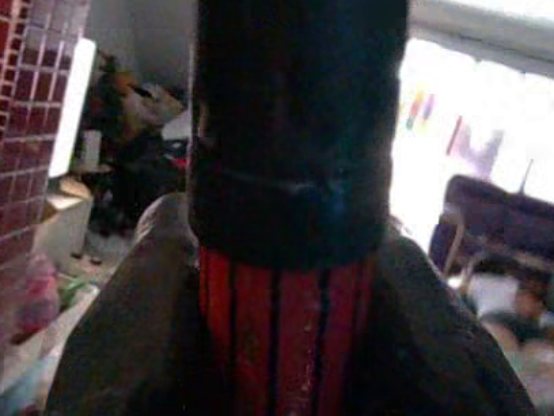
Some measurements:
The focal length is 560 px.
- Compared with the spot at (3, 27), is the red striped broom handle at pixel (285, 371) farther from the camera? Write 1 for yes and 0 for no.
- 0
- Compared with the spot at (52, 132), is the spot at (211, 280) farther from the camera? Write 1 for yes and 0 for no.
- 0
- Is the spot at (94, 309) more than 3 cm from where the picture was taken? Write 1 for yes and 0 for no.
- 1
